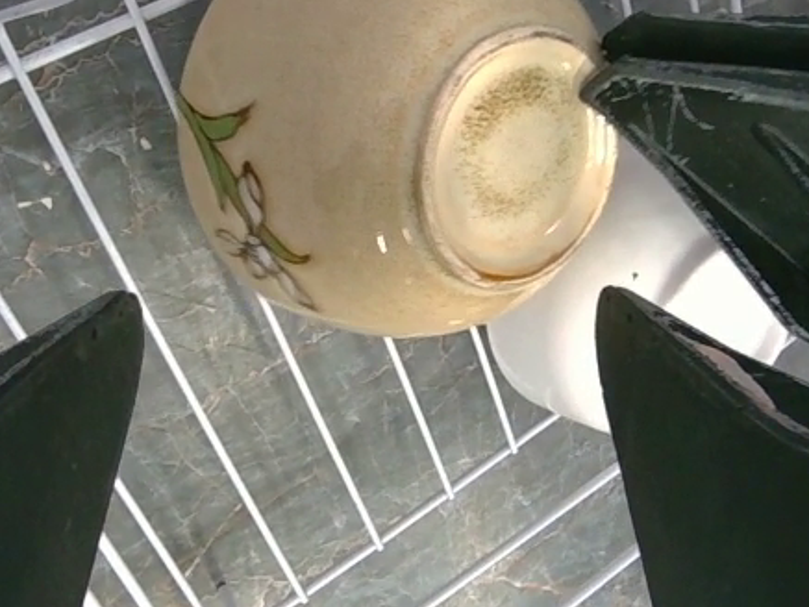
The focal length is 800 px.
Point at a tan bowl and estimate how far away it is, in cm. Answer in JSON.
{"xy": [398, 147], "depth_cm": 16.1}
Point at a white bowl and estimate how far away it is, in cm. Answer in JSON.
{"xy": [648, 252], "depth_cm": 22.9}
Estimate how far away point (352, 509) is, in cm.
29.7
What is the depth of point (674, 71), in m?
0.168
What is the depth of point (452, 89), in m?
0.160
